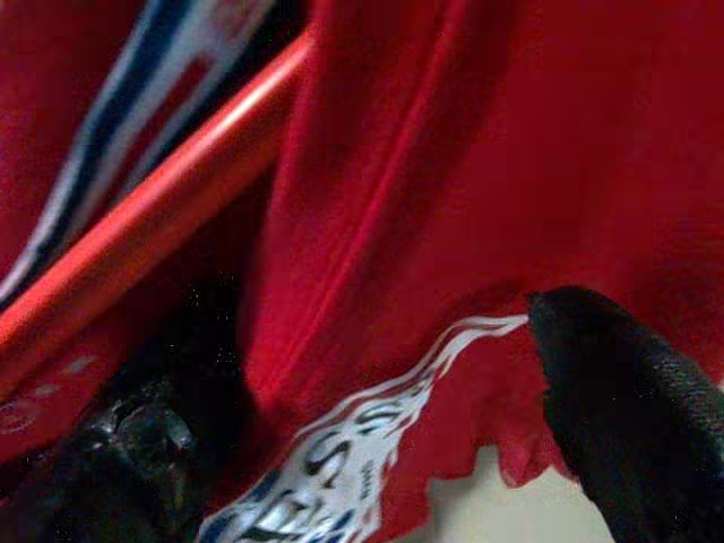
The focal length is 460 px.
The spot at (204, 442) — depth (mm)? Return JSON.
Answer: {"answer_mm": 62}
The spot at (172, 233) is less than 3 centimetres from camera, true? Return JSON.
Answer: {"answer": false}
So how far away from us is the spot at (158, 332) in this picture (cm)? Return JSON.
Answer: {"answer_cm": 6.7}
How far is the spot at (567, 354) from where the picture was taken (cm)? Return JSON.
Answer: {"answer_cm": 8.0}
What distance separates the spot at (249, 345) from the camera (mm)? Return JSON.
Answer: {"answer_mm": 68}
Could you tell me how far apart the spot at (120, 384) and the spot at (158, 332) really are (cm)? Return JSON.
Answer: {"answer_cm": 0.9}
